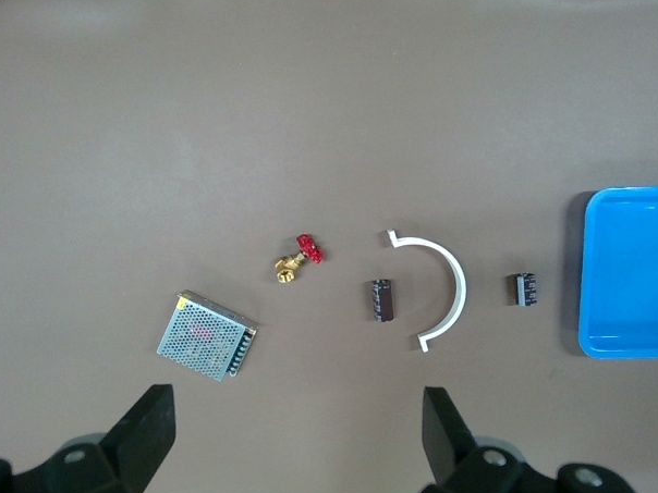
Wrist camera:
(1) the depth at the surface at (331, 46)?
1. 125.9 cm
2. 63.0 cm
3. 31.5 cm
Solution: 2.
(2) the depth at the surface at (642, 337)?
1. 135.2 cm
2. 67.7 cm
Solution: 2.
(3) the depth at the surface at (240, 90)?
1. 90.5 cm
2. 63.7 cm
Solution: 2.
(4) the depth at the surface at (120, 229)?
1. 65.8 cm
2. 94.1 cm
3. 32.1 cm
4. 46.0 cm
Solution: 1.
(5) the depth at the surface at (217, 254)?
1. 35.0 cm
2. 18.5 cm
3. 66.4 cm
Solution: 3.
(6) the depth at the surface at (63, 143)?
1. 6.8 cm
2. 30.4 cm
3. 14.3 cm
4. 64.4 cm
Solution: 4.
